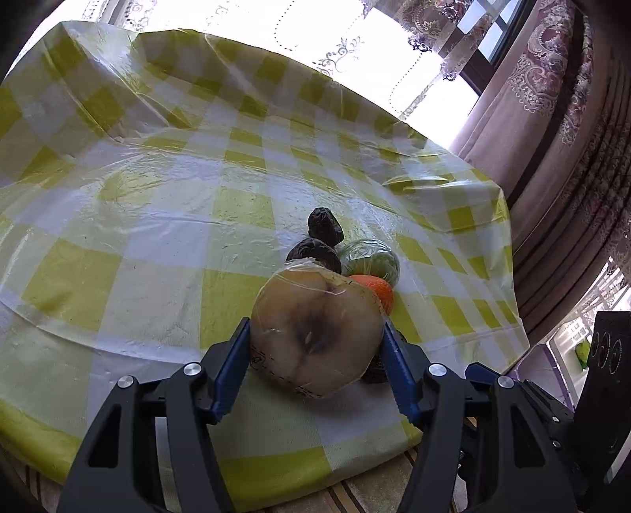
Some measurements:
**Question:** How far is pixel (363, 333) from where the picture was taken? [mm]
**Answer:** Pixel (363, 333) sits 104 mm from the camera.

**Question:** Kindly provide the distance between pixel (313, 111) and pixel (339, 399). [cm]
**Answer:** The segment joining pixel (313, 111) and pixel (339, 399) has a length of 56.5 cm.

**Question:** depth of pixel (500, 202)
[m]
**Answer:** Pixel (500, 202) lies at roughly 0.417 m from the camera.

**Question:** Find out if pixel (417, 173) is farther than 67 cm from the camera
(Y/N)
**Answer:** N.

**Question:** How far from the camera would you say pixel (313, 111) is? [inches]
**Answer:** Seen from the camera, pixel (313, 111) lies at a depth of 19.3 in.

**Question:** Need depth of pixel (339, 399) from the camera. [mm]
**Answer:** The distance from the camera to pixel (339, 399) is 122 mm.

